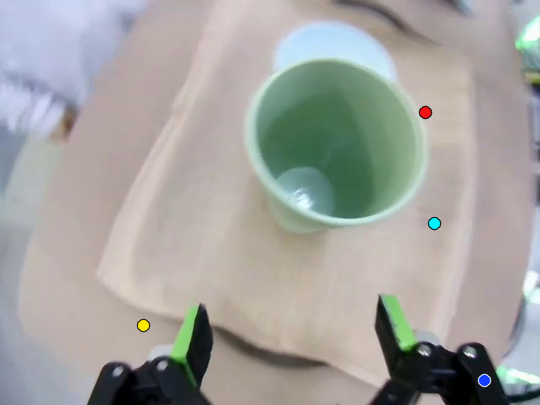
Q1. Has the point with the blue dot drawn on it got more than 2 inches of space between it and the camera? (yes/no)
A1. Yes.

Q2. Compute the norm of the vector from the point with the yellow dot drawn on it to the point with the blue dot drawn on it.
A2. ~11.4 inches.

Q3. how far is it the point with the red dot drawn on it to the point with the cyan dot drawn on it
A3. ~5.1 inches.

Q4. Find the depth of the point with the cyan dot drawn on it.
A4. ~11.3 inches.

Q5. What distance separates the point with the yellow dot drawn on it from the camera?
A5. ~10.7 inches.

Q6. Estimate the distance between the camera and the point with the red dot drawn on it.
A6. ~12.3 inches.

